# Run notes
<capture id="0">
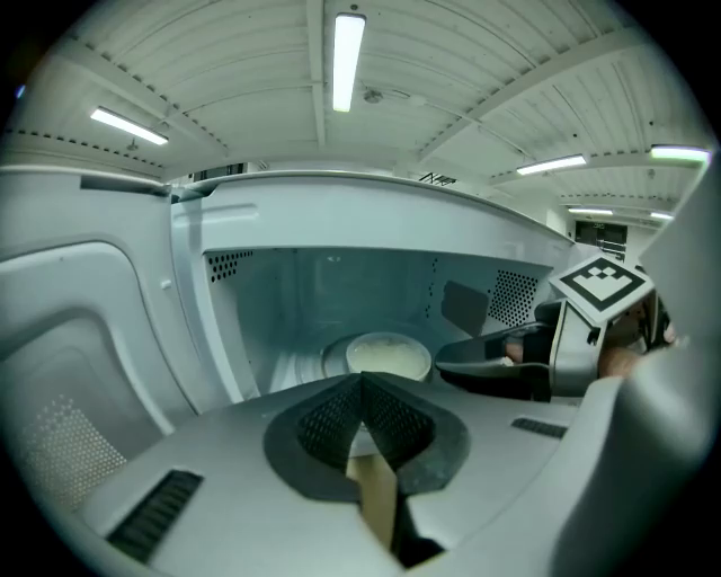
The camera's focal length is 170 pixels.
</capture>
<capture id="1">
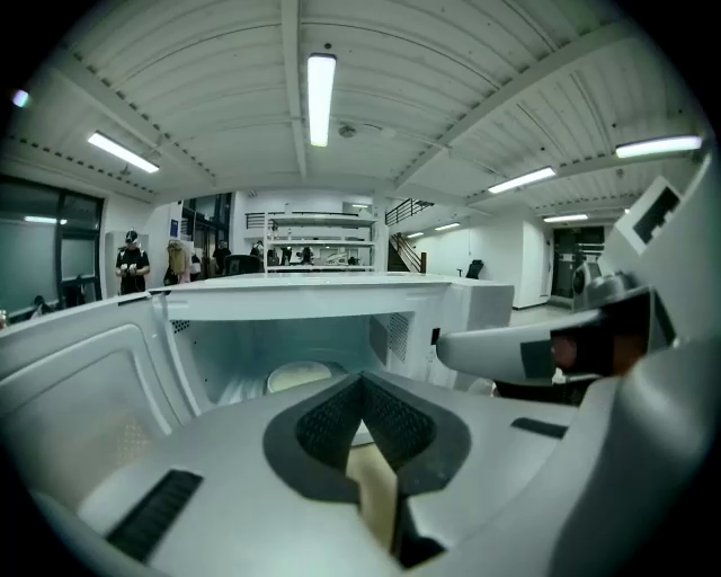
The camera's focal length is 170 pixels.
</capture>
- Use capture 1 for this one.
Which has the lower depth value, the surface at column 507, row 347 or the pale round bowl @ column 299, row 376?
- The surface at column 507, row 347.
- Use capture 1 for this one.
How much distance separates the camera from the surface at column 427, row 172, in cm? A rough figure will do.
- 287 cm.
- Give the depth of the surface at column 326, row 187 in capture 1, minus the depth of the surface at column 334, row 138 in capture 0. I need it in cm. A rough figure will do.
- 71 cm.
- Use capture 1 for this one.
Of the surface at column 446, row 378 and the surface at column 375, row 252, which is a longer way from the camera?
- The surface at column 375, row 252.
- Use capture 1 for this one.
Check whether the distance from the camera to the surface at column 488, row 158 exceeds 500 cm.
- No.
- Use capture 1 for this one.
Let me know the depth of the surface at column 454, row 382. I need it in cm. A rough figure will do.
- 18 cm.
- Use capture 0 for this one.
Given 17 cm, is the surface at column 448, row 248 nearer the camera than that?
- Yes.
